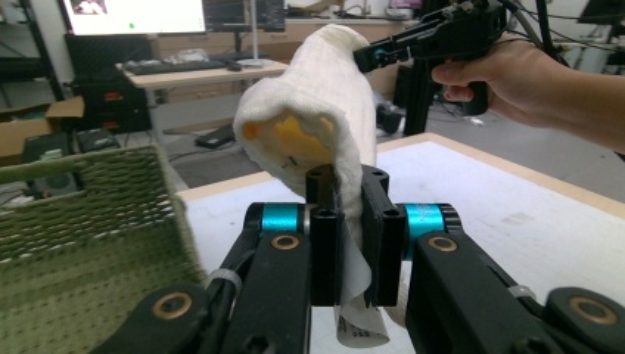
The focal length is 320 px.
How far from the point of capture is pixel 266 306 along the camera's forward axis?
55 mm

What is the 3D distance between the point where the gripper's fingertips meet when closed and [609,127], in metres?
0.272

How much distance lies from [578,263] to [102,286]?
562 mm

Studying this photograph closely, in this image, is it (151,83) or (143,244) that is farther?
(151,83)

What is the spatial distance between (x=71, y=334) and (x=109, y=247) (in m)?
0.125

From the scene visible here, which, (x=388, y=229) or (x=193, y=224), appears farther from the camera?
(x=193, y=224)

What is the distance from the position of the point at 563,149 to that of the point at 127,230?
3056mm

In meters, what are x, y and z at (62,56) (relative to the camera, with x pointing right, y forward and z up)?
(-1.938, 2.459, 0.933)

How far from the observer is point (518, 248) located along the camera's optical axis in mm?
417

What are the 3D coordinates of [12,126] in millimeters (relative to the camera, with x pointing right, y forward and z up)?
(-1837, 1945, 312)

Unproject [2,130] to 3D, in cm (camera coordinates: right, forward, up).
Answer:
(-188.4, 192.9, 28.3)

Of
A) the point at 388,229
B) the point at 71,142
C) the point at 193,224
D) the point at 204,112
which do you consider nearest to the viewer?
the point at 388,229

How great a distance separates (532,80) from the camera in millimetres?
275

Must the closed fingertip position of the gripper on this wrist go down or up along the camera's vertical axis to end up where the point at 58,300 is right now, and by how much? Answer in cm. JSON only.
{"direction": "down", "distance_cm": 12.0}

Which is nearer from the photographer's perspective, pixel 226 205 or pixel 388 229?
pixel 388 229

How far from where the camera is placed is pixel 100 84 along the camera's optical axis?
2.389 meters

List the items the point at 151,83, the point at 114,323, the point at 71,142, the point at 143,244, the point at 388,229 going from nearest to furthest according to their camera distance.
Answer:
1. the point at 388,229
2. the point at 114,323
3. the point at 143,244
4. the point at 151,83
5. the point at 71,142

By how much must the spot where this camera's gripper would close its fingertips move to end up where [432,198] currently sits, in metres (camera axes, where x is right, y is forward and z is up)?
(0.189, 0.416, -0.028)

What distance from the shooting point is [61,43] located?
7.945ft

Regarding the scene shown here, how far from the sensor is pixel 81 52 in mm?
2425

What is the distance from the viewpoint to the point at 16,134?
197.3 cm

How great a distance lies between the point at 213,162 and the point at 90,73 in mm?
1340

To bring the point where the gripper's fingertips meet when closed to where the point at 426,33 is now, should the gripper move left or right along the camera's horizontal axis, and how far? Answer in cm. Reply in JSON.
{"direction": "right", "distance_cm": 10.1}

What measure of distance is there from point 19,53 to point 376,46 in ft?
10.317

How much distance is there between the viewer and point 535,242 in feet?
1.411

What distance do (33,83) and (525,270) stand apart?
3369 mm

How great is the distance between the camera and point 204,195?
548mm
